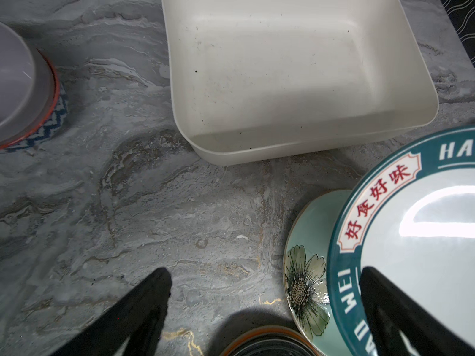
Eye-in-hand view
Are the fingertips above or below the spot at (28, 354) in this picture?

Above

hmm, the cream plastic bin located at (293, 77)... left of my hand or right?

Right

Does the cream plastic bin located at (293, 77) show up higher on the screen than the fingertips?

Yes

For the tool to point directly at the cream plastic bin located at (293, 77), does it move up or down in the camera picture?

Up

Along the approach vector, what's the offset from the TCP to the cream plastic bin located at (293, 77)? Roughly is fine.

31 cm

